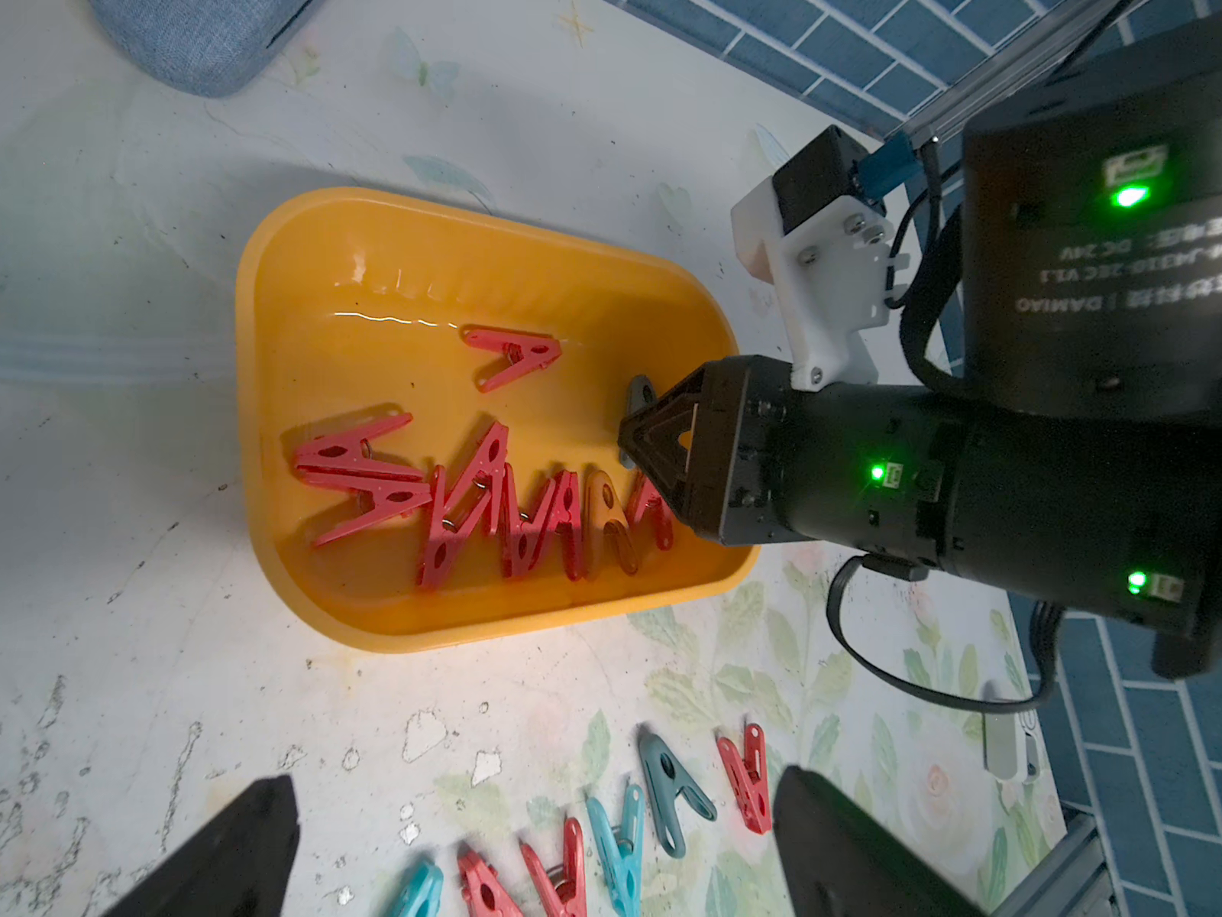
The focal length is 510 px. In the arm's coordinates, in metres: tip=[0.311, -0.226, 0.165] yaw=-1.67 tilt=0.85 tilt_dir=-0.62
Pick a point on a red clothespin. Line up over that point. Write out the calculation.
Red clothespin: at (746, 772)
Where the gripper would land: (361, 689)
Gap right in the image ≈ 0.227 m
Gap up in the image ≈ -0.056 m
Image right, in the arm's axes = (cos(yaw), sin(yaw)) = (cos(-1.67), sin(-1.67)) = (-0.099, -0.995)
Image up, in the arm's axes = (-sin(yaw), cos(yaw)) = (0.995, -0.099)
Move = gap right × image right + gap up × image up = 0.227 × (-0.099, -0.995) + (-0.056) × (0.995, -0.099) = (-0.078, -0.220) m
Goal = tip + move = (0.311, -0.226) + (-0.078, -0.220) = (0.233, -0.446) m
Distance to move = √((-0.078)² + (-0.220)²) = 0.233 m
Lined up before the move (within 0.02 m)? 0.233 ≥ 0.02, so no
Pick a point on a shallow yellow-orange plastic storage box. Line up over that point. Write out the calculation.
Shallow yellow-orange plastic storage box: at (370, 272)
Where the gripper would land: (361, 689)
Gap right in the image ≈ -0.015 m
Gap up in the image ≈ 0.174 m
Image right, in the arm's axes = (cos(yaw), sin(yaw)) = (cos(-1.67), sin(-1.67)) = (-0.099, -0.995)
Image up, in the arm's axes = (-sin(yaw), cos(yaw)) = (0.995, -0.099)
Move = gap right × image right + gap up × image up = -0.015 × (-0.099, -0.995) + 0.174 × (0.995, -0.099) = (0.175, -0.002) m
Goal = tip + move = (0.311, -0.226) + (0.175, -0.002) = (0.486, -0.228) m
Distance to move = √(0.175² + (-0.002)²) = 0.175 m
Lined up before the move (within 0.02 m)? 0.175 ≥ 0.02, so no
